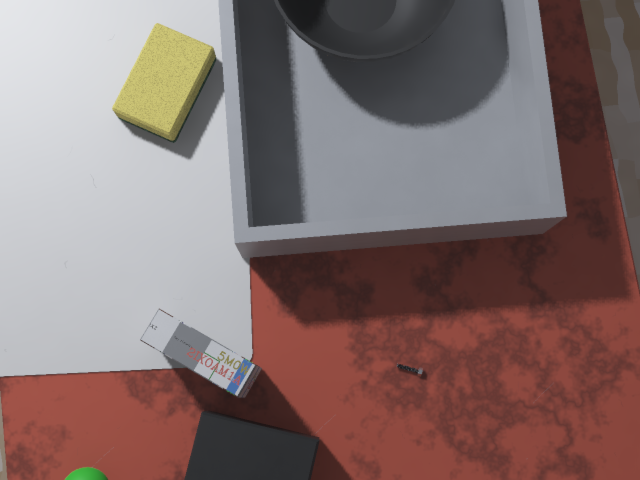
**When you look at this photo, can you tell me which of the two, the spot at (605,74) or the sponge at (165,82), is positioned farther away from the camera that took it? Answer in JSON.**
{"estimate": "spot at (605,74)"}

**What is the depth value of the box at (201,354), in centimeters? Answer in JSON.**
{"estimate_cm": 67.6}

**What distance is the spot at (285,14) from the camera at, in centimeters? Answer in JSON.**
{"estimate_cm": 73.4}

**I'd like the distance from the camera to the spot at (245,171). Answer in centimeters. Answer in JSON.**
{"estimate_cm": 71.6}

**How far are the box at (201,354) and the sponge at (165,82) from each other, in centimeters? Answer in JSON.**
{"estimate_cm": 24.3}

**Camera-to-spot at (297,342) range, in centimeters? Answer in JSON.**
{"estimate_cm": 75.5}

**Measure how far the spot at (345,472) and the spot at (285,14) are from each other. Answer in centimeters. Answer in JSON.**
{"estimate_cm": 38.0}

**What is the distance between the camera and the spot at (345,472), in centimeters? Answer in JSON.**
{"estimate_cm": 73.7}

